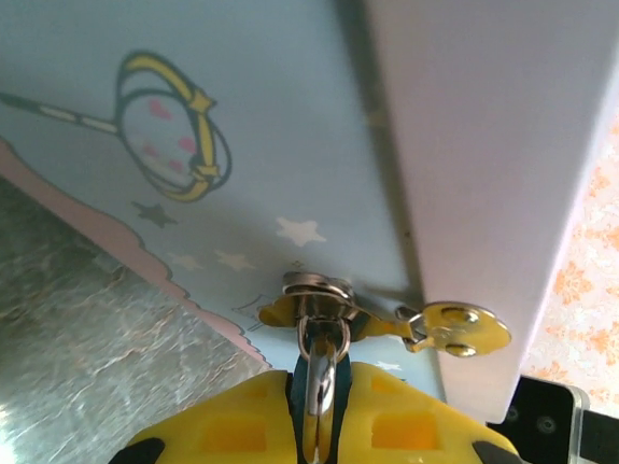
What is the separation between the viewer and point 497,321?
2.76 inches

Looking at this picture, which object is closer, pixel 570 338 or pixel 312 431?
pixel 312 431

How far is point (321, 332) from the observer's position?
0.074m

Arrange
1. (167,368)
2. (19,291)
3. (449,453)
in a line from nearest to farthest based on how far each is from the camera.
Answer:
(449,453), (19,291), (167,368)

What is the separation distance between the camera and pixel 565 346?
0.585 meters

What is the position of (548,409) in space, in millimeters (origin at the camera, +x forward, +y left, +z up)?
(212, -121, -90)

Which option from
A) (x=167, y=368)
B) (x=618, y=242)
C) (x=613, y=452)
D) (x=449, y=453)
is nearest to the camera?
(x=449, y=453)

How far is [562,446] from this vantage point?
0.204m

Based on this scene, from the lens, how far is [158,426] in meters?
0.067

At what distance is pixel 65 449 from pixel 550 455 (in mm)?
215

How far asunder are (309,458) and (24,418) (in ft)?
0.204

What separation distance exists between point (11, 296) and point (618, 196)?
67.8 centimetres

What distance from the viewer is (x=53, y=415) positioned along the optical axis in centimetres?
9.3

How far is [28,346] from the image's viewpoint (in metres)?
0.086

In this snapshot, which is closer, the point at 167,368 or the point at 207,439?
the point at 207,439

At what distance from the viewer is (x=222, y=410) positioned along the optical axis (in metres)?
0.072

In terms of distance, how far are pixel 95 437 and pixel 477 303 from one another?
0.097 meters

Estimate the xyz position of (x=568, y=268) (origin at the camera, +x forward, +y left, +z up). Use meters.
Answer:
(0.586, -0.363, -0.051)

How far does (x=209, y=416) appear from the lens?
0.233 feet

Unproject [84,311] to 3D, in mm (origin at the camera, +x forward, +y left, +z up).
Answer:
(96, 52, -18)

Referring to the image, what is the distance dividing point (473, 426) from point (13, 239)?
0.293ft

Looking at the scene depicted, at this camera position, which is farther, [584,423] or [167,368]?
[584,423]

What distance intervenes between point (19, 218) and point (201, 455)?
0.189ft
